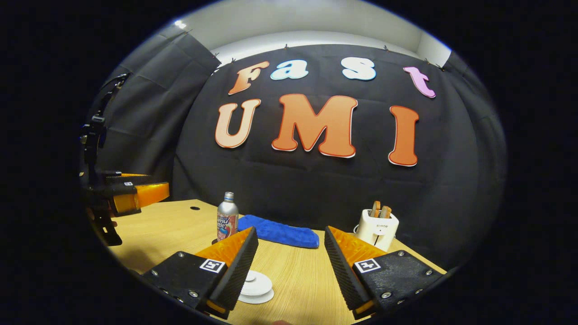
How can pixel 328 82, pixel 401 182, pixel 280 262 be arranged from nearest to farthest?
pixel 280 262
pixel 401 182
pixel 328 82

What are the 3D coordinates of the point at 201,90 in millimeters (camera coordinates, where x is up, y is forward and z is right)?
(737, 901, -759)

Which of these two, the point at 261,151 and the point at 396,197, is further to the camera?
the point at 261,151

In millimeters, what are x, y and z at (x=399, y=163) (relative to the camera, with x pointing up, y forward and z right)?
(10, 444, 422)

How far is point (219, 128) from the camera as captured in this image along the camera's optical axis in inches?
29.20

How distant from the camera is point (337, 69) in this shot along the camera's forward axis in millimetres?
561

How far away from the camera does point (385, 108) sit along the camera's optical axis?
0.462 m

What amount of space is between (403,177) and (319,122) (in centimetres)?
43.5

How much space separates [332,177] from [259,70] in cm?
85.6

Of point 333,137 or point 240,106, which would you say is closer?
point 333,137

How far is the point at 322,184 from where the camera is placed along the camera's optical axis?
0.568 meters

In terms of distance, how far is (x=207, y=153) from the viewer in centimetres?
75.4

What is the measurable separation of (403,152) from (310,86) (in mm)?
533

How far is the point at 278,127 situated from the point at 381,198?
22.41 inches

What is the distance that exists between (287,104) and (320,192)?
473mm

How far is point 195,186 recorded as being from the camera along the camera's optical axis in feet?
2.452

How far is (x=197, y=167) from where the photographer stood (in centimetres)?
75.9

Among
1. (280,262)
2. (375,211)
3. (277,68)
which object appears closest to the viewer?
(280,262)

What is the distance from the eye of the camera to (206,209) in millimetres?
621

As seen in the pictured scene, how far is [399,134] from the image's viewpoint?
1.444ft

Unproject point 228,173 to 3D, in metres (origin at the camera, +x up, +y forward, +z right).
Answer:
(-0.042, 0.688, -0.316)

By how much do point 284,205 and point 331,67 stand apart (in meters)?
0.827

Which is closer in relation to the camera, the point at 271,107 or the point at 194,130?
the point at 271,107
